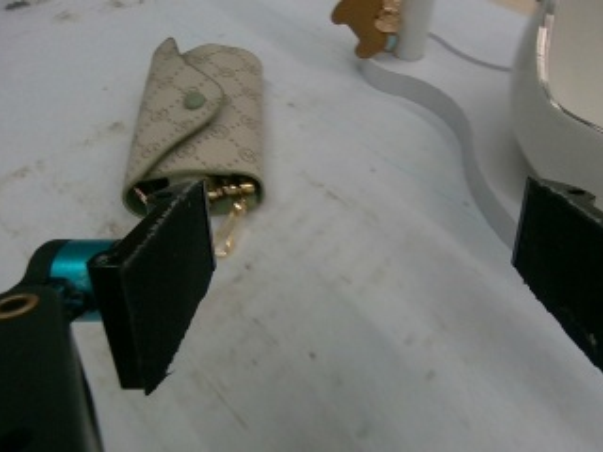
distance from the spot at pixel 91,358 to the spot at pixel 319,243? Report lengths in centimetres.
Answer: 9.8 cm
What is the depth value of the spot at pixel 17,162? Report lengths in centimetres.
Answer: 22.0 cm
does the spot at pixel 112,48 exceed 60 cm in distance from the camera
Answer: no
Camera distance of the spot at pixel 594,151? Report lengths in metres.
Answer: 0.126 m
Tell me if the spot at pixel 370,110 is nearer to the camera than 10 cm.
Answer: no
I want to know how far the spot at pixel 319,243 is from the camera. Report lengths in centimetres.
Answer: 18.2 cm
